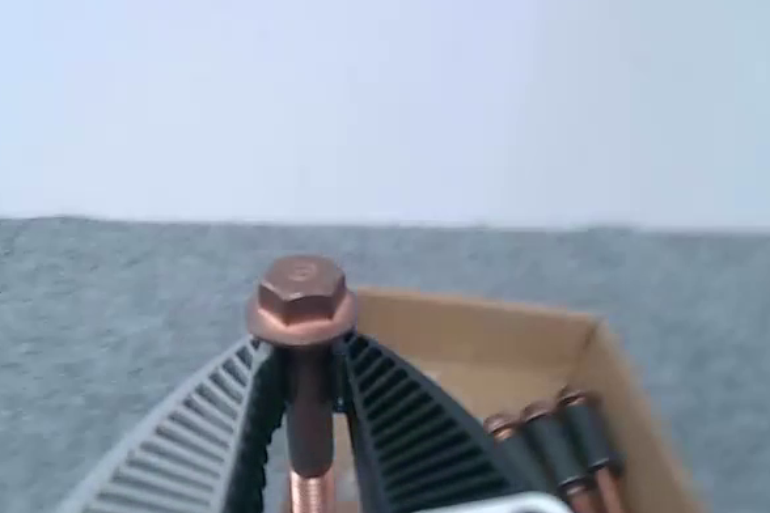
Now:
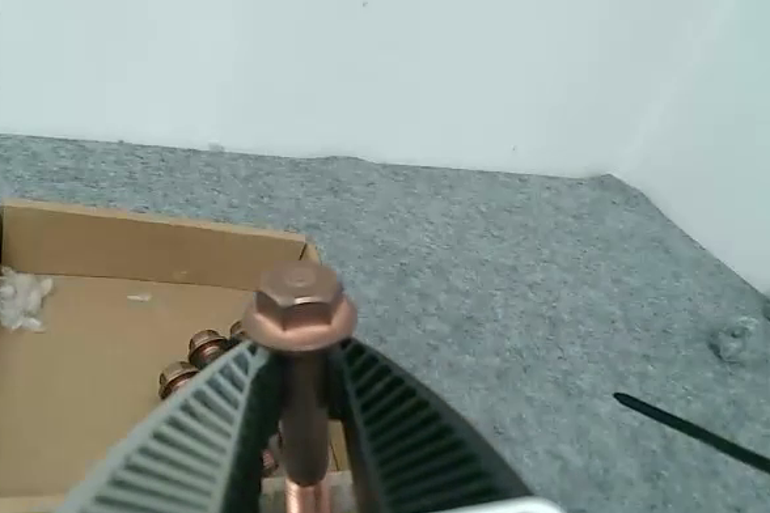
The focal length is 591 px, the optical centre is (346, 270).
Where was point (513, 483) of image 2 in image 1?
on the gripper
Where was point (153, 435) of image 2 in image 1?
on the gripper
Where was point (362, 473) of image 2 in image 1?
on the gripper
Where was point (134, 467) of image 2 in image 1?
on the gripper
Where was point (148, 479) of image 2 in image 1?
on the gripper
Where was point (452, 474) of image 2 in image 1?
on the gripper
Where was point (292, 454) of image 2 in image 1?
on the gripper
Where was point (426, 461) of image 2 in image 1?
on the gripper
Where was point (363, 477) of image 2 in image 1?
on the gripper
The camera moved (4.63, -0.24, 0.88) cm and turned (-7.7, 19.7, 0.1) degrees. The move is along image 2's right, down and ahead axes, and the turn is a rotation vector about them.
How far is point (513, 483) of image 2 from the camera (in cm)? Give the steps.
Match in image 1: it moves with the camera, so can't triangulate
Depth: about 8.4 cm
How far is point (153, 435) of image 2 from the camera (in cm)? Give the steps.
Match in image 1: it moves with the camera, so can't triangulate
Depth: about 9.4 cm
